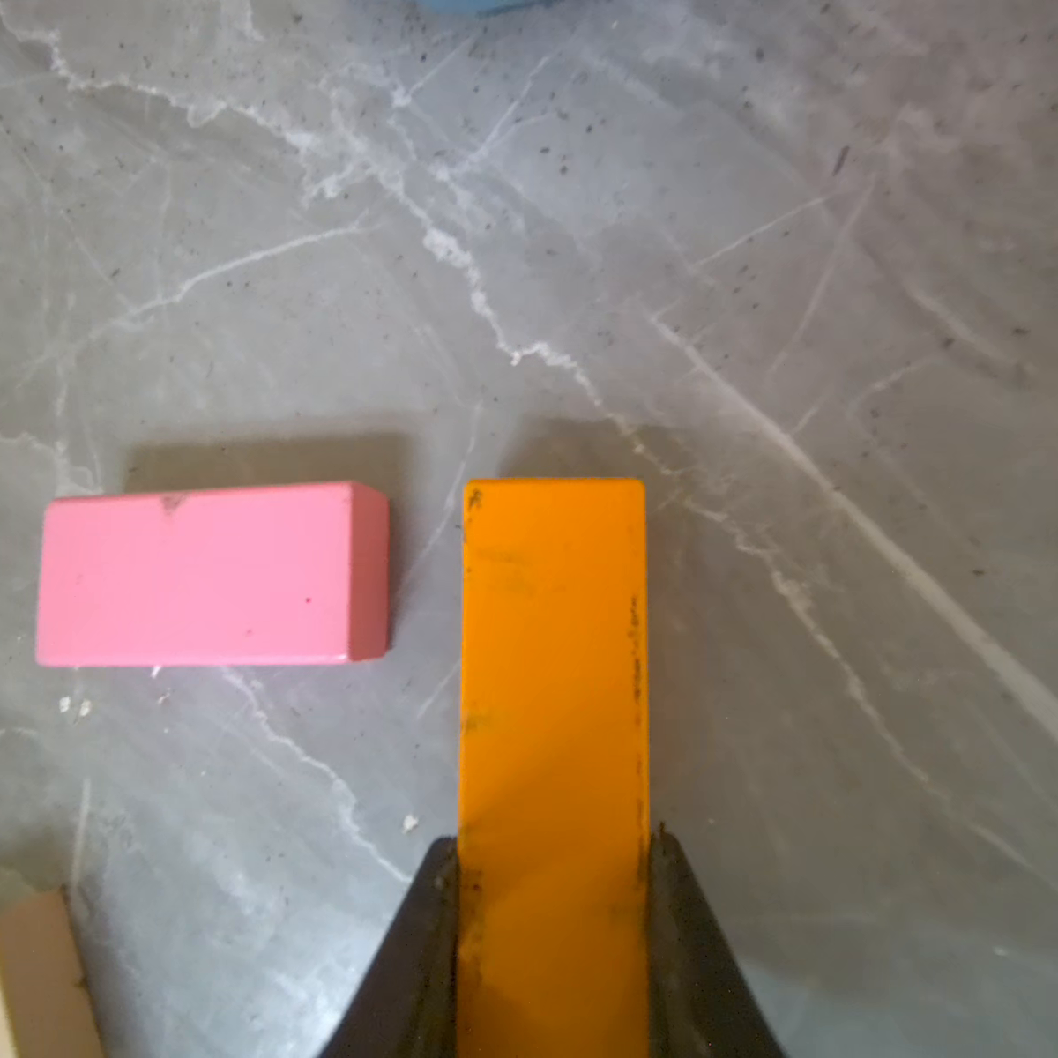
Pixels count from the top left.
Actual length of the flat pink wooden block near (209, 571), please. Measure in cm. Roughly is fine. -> 6 cm
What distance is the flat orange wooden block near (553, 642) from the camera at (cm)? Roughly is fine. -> 8 cm
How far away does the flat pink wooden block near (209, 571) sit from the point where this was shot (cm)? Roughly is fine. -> 10 cm
